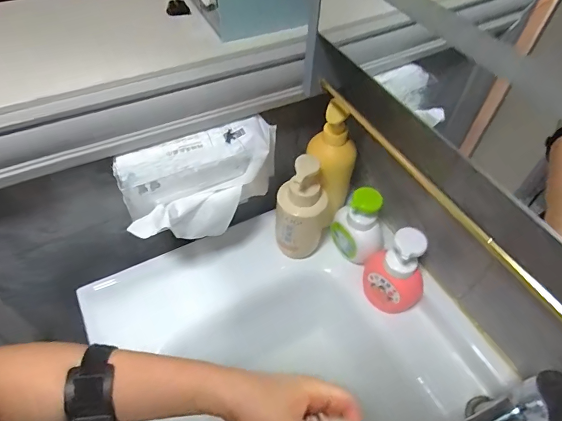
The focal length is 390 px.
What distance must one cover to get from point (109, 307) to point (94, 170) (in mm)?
222

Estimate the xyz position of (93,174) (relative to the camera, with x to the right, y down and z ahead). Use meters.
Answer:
(-0.257, -0.049, 0.535)

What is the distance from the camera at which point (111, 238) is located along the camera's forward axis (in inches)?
25.67

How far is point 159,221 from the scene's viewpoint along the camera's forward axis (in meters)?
0.494

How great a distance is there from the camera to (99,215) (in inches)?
23.94

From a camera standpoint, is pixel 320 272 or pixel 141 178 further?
pixel 320 272

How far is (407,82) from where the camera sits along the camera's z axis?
2.109 feet

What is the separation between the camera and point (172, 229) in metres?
0.531

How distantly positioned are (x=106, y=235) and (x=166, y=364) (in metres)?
0.367

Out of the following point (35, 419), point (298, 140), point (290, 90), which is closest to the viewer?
point (35, 419)

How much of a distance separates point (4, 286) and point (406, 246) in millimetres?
620

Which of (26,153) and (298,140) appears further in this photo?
(298,140)

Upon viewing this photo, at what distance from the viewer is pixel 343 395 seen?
1.122 feet

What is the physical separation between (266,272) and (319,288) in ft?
0.312

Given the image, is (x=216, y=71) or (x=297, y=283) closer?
(x=216, y=71)

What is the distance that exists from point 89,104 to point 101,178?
0.125m

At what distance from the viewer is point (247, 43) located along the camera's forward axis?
1.726ft

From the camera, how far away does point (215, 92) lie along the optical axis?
52.0cm

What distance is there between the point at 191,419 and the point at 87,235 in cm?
32.5

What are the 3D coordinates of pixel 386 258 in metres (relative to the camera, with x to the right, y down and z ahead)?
(0.154, 0.070, 0.569)

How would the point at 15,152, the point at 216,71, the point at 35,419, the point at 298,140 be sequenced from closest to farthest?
the point at 35,419 → the point at 15,152 → the point at 216,71 → the point at 298,140

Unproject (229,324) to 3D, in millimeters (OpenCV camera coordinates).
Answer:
(-87, 192, 655)

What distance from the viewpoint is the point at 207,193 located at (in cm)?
55.2
